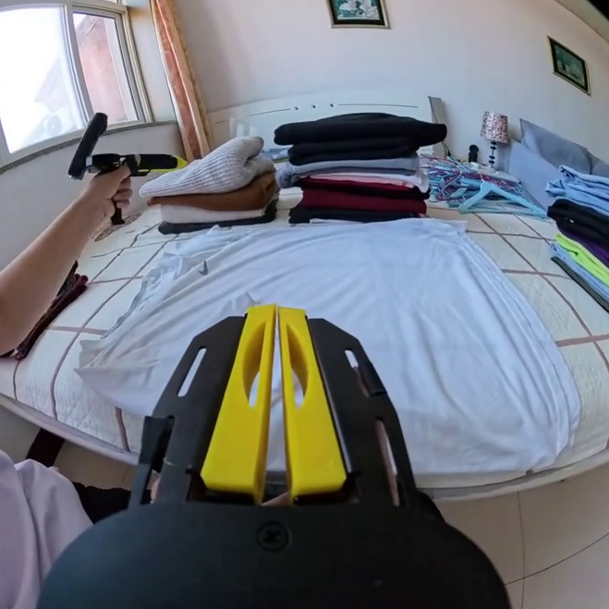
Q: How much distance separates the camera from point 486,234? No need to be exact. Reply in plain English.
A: Point 486,234 lies at roughly 22 in from the camera.
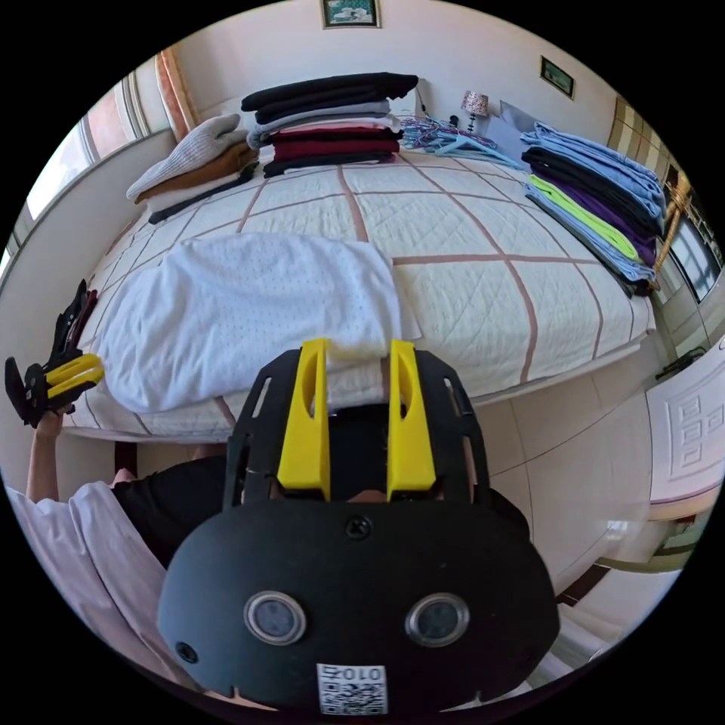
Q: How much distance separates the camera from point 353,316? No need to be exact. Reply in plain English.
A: Point 353,316 lies at roughly 7 in from the camera.
